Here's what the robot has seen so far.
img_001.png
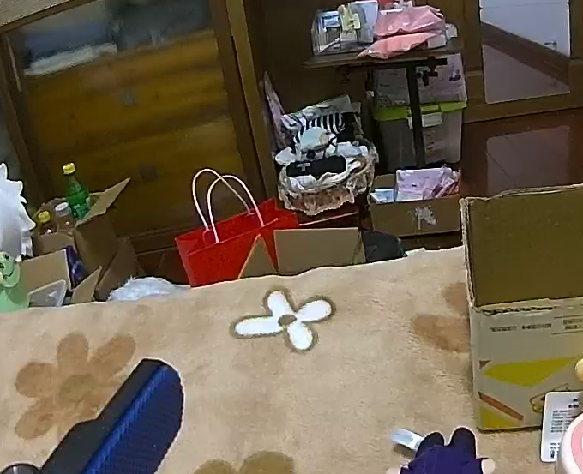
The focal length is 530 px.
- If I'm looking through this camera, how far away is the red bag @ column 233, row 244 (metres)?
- about 0.97 m
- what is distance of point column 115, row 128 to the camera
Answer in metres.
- about 1.48 m
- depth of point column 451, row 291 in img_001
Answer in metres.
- about 0.47 m
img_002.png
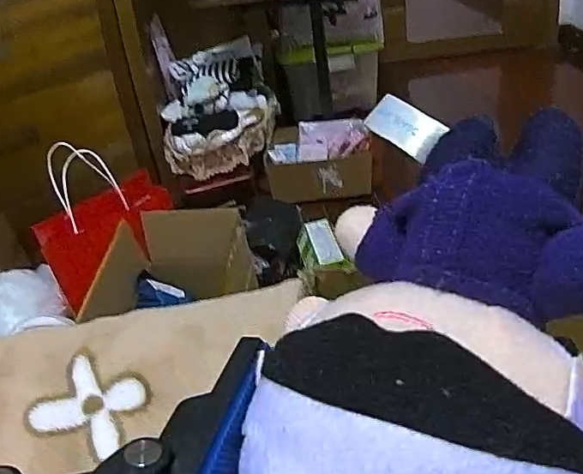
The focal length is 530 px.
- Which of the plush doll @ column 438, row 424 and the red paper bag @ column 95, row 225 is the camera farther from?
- the red paper bag
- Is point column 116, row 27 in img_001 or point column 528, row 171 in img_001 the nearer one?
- point column 116, row 27 in img_001
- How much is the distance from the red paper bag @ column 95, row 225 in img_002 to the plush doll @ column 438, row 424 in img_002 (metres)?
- about 0.79 m
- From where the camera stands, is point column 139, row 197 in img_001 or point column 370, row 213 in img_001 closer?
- point column 370, row 213 in img_001
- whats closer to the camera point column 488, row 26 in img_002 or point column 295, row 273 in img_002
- point column 295, row 273 in img_002
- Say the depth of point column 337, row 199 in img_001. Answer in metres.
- about 1.35 m
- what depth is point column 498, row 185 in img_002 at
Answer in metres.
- about 0.09 m
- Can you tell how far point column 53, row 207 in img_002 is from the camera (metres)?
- about 1.35 m
